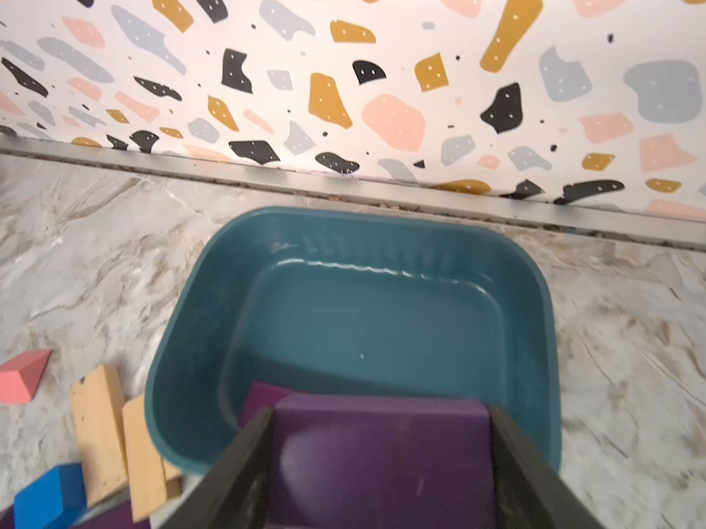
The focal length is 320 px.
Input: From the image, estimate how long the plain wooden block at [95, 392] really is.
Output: Maybe 0.089 metres.
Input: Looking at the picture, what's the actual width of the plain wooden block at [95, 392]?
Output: Around 0.036 metres, I'd say.
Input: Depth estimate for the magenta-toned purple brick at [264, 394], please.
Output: About 0.237 metres.
